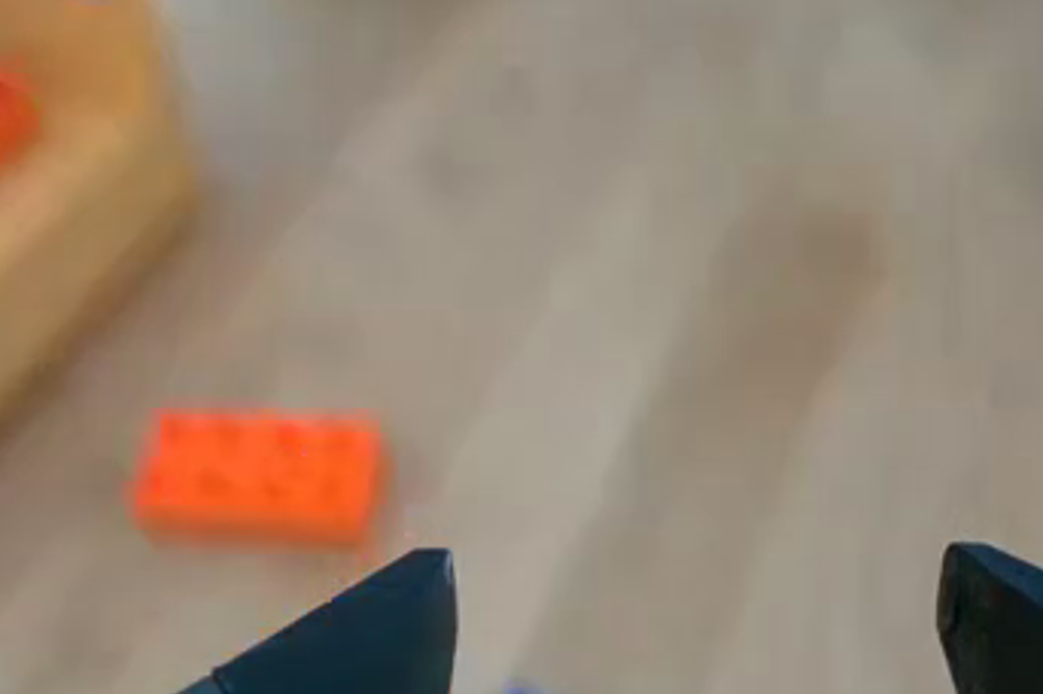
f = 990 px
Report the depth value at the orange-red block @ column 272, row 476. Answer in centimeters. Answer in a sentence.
The z-distance from the camera to the orange-red block @ column 272, row 476 is 26.6 cm.

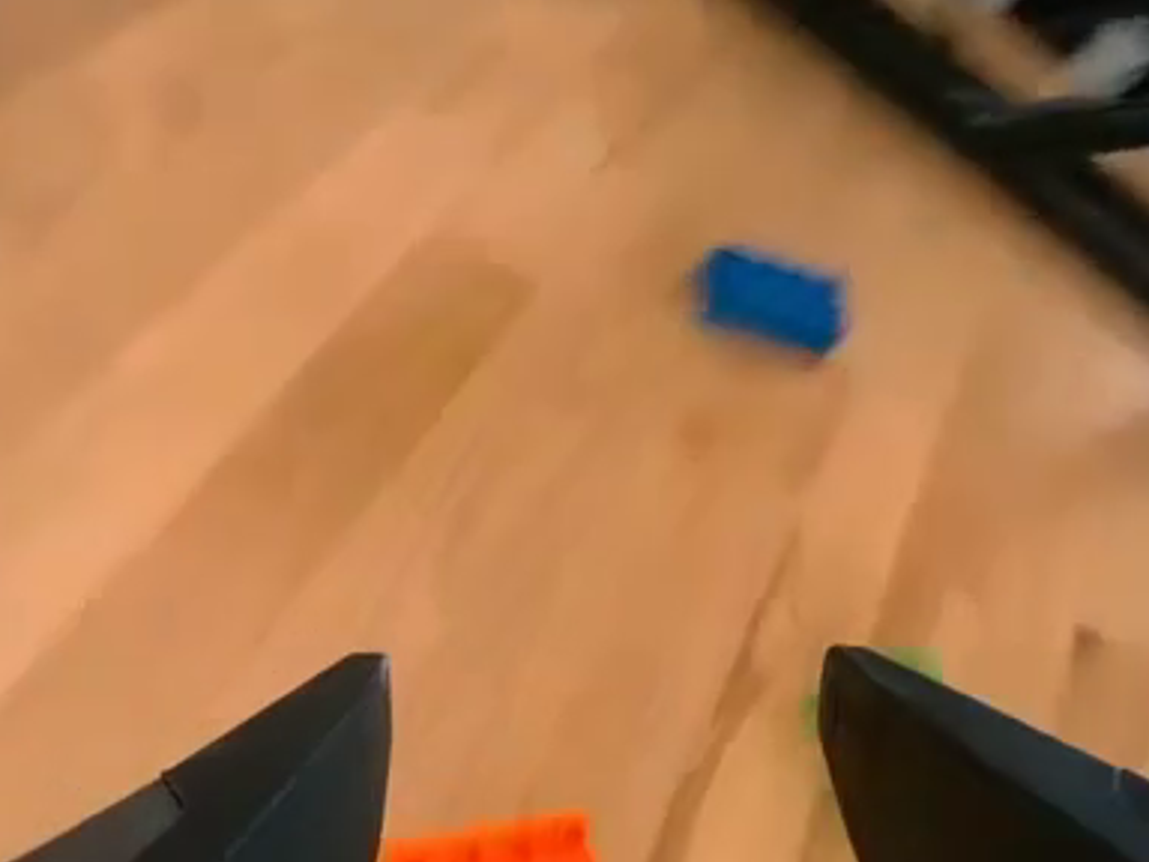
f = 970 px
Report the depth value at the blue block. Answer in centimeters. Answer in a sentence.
The z-distance from the camera to the blue block is 41.6 cm.

